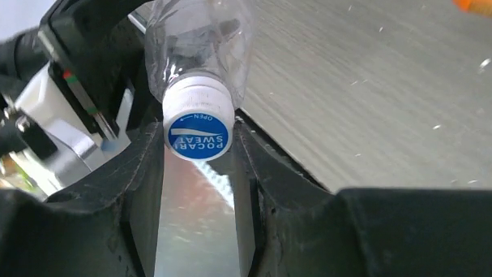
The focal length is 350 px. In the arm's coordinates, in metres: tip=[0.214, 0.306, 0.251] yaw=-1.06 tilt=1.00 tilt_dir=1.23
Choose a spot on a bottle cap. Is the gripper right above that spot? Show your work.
Bottle cap: at (197, 99)
Spot straight below the gripper: (198, 130)
Offset right in the image ≈ 0.004 m
Offset up in the image ≈ 0.015 m
Image right, in the arm's axes = (cos(yaw), sin(yaw)) = (cos(-1.06), sin(-1.06)) = (0.489, -0.872)
Image up, in the arm's axes = (-sin(yaw), cos(yaw)) = (0.872, 0.489)
Move = offset right × image right + offset up × image up = 0.004 × (0.489, -0.872) + 0.015 × (0.872, 0.489) = (0.015, 0.004) m
Target = tip + move = (0.214, 0.306) + (0.015, 0.004) = (0.229, 0.310) m
Distance to move = √(0.015² + 0.004²) = 0.016 m
Lined up (within 0.02 m)? 0.016 < 0.02, so yes
